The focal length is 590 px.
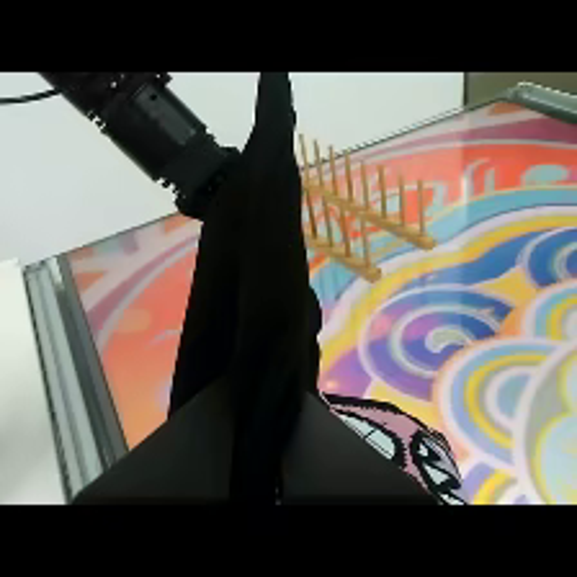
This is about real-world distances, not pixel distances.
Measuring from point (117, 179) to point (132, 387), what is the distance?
0.492 meters

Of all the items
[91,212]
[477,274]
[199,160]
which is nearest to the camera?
[199,160]

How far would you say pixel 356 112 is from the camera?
46.80 inches

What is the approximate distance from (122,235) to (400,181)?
0.504 metres

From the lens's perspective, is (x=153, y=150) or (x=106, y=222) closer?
(x=153, y=150)

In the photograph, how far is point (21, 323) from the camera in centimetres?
90.1

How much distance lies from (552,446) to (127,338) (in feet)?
1.744

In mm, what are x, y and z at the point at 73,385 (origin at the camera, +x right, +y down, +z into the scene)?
(-228, 86, 759)

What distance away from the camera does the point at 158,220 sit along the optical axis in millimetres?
1107

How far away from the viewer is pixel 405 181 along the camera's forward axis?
1.034 meters

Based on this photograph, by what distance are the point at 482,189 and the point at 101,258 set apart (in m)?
0.645

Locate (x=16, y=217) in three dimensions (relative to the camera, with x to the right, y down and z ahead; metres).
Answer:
(-0.416, -0.180, 1.054)

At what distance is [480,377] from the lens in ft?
2.082

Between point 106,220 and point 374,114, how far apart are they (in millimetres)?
579

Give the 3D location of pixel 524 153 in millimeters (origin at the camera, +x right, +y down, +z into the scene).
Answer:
(474, -287, 1027)

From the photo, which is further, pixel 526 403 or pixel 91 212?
pixel 91 212

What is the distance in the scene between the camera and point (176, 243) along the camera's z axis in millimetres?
1011

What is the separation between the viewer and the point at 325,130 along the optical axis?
1184 millimetres

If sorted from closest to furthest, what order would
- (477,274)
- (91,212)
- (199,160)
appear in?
(199,160) < (477,274) < (91,212)

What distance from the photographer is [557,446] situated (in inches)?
21.50

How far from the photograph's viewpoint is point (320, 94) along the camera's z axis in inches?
45.28

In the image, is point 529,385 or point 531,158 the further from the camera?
point 531,158

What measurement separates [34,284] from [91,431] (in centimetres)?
41.0
